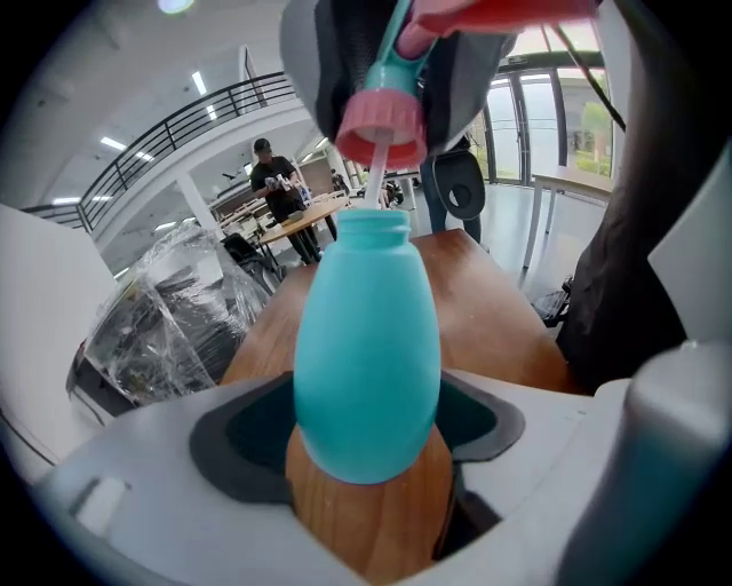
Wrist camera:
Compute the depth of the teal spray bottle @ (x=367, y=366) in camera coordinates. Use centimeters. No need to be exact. The camera is 5 centimeters from the teal spray bottle @ (x=367, y=366).
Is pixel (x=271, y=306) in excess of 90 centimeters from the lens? no
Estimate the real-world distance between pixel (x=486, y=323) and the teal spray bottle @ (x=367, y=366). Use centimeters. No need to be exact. Just about 25 centimeters.
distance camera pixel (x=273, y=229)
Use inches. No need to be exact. I'd estimate 63 inches.
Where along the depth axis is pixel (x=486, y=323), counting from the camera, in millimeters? I'd say 222 millimeters.
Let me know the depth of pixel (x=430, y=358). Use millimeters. Its depth is about 61 millimeters.
